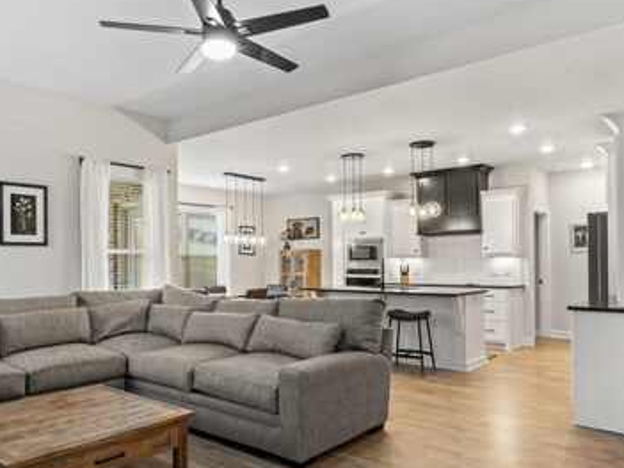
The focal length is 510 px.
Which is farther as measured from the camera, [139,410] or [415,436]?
[415,436]

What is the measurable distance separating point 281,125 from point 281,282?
5.80 meters

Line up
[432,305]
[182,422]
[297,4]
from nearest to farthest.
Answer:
[182,422] < [297,4] < [432,305]

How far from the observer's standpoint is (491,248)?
313 inches

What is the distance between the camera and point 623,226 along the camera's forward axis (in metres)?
5.08

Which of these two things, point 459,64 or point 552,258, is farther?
point 552,258

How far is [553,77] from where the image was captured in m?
4.37

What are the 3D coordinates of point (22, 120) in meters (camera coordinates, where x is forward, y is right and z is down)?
(4.94, -2.90, -1.12)

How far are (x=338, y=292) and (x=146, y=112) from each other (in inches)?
130

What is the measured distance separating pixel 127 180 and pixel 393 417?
12.9 ft

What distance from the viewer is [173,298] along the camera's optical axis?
204 inches

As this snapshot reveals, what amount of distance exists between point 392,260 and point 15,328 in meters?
6.24

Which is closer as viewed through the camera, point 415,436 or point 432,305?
point 415,436

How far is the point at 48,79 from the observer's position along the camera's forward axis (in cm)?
484

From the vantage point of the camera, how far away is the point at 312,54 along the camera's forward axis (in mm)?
4400

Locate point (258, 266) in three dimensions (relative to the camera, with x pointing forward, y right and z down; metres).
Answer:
(11.07, -1.21, 0.73)

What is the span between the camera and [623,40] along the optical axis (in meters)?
3.63

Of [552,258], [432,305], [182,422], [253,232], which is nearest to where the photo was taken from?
[182,422]

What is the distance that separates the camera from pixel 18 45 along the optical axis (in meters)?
4.09

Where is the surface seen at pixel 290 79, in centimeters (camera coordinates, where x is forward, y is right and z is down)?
(497, -22, -147)

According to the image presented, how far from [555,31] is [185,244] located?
7594mm

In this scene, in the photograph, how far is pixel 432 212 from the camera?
24.2ft

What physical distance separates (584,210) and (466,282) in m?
2.10
